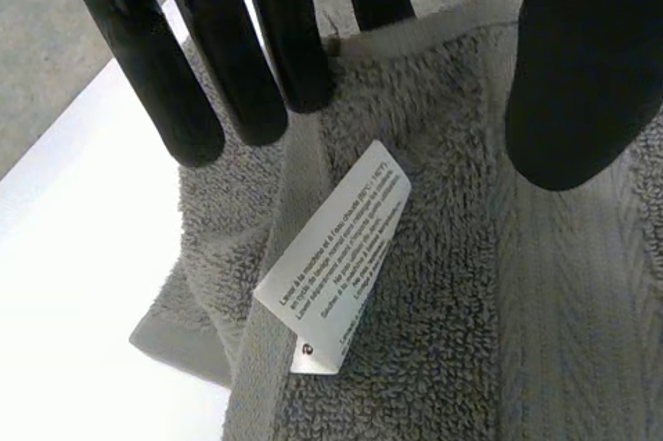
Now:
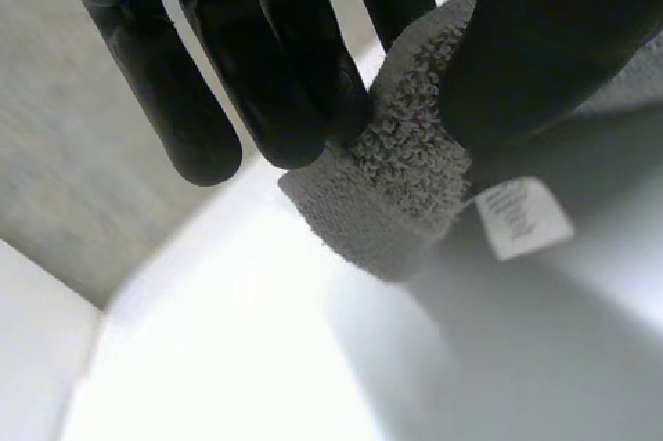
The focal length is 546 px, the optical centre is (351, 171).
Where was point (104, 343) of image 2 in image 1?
out of view
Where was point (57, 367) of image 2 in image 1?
out of view
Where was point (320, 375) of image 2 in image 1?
out of view
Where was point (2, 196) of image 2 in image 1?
out of view
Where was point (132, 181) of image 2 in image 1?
out of view
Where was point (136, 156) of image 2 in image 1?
out of view
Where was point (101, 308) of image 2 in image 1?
out of view
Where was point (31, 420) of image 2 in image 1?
out of view
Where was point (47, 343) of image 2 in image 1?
out of view
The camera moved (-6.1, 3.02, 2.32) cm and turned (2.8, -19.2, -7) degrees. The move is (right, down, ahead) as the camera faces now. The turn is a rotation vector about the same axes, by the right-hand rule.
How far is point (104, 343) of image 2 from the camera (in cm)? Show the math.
In image 1: out of view, so can't triangulate
Depth: about 55.3 cm
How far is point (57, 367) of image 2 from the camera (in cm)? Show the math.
In image 1: out of view, so can't triangulate
Depth: about 50.5 cm
